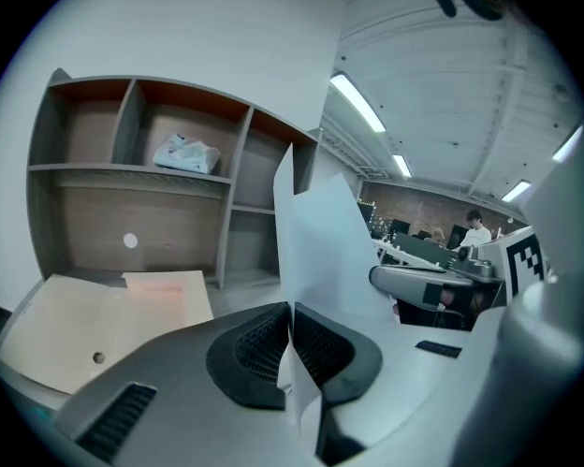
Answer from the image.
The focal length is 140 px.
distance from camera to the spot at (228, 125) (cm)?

38 centimeters

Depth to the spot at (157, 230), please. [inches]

14 inches

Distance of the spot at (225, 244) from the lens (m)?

0.38 meters

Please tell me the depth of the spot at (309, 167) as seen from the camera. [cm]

48 centimeters

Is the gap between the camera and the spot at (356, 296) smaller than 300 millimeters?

yes

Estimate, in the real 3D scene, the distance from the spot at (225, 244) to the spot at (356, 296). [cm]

35 centimeters

